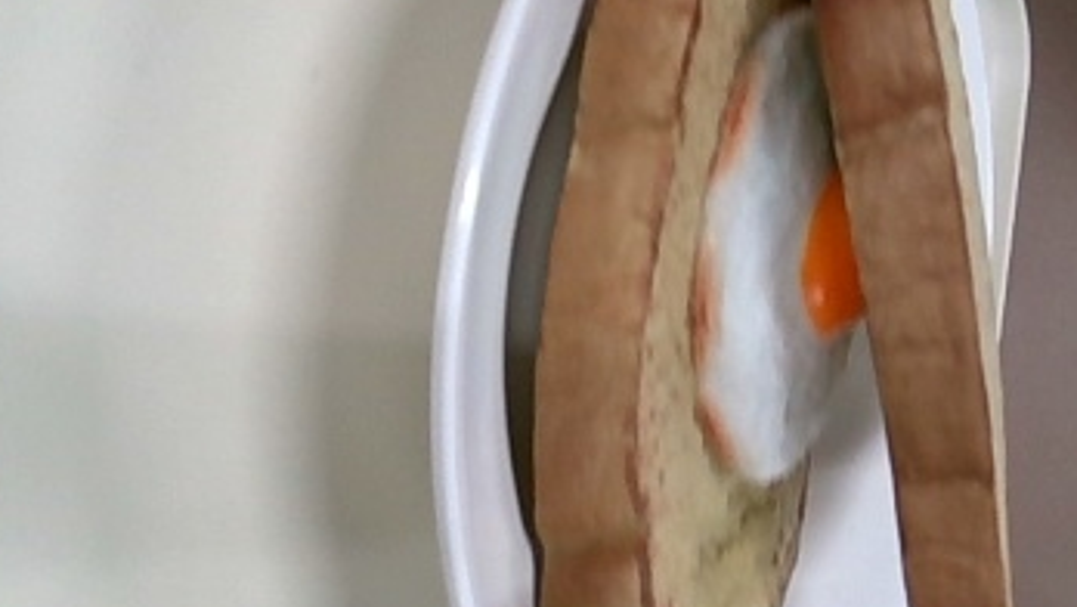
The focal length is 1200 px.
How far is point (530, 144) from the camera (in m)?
0.181
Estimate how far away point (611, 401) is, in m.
0.187
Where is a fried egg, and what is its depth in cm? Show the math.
Location: (778, 280)
Opposite edges: (779, 20), (779, 478)
Size in the image = 478 - 20 = 458 px
True size ≈ 8.8 cm
Distance = focal length * true size / size in the image = 1200 * 8.8 / 458 = 23.1 cm
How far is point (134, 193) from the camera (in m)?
0.155
